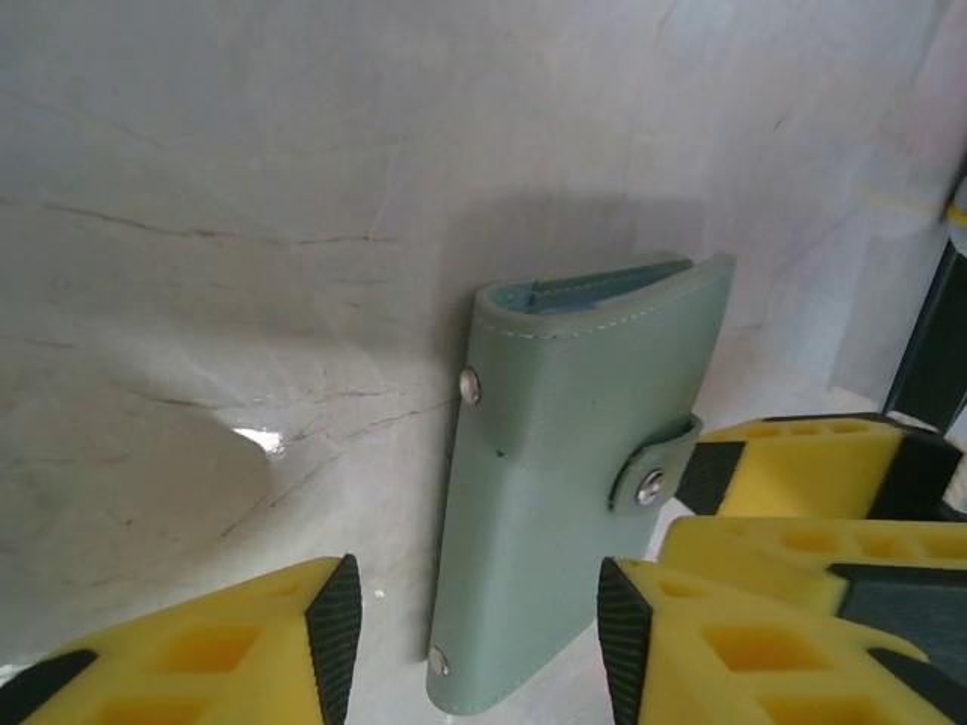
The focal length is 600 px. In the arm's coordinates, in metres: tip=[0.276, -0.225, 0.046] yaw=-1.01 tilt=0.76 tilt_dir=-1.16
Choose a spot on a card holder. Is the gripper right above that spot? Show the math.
Card holder: pixel (567, 482)
Spot straight below the gripper: (373, 495)
Error right in the image ~ 0.032 m
Error up in the image ~ -0.005 m, ignoring height (the point only appears above the landing spot because of the viewpoint)
Image right, in the arm's axes = (cos(yaw), sin(yaw)) = (cos(-1.01), sin(-1.01)) = (0.532, -0.847)
Image up, in the arm's axes = (-sin(yaw), cos(yaw)) = (0.847, 0.532)
Move = error right * image right + error up * image up = 0.032 * (0.532, -0.847) + (-0.005) * (0.847, 0.532) = (0.013, -0.030) m
Target = tip + move = (0.276, -0.225) + (0.013, -0.030) = (0.289, -0.255) m
Length of the move = sqrt(0.013**2 + (-0.030)**2) = 0.033 m
Lined up (within 0.02 m)? 0.033 >= 0.02, so no
